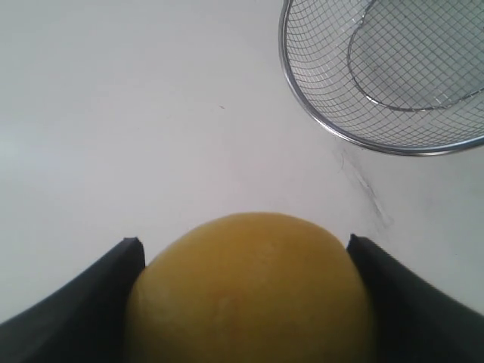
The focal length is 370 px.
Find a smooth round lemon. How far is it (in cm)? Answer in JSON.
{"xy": [254, 287], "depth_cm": 8.1}
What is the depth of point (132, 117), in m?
0.397
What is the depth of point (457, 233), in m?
0.281
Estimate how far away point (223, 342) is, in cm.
7.5
